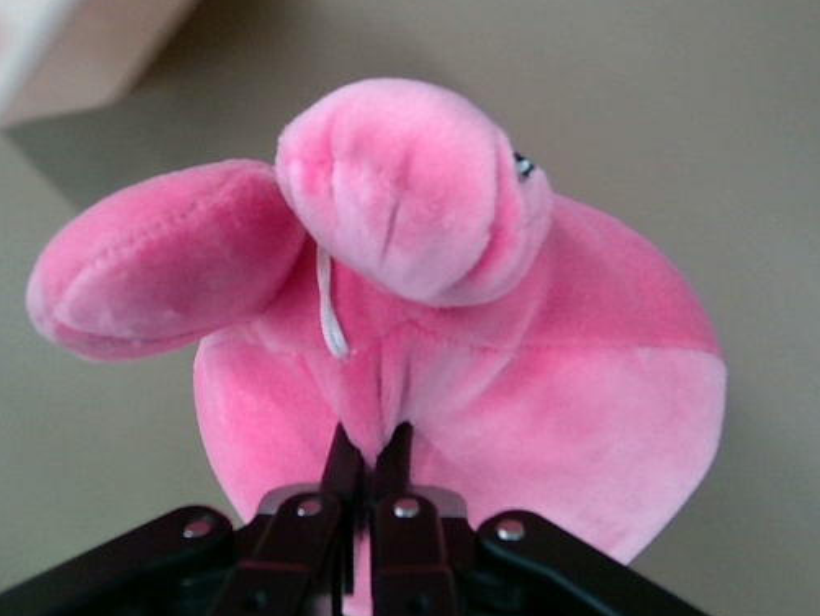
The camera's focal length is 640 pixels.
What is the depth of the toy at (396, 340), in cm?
16.2
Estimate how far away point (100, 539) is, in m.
0.568
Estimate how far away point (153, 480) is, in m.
0.536
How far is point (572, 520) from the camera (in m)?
0.155
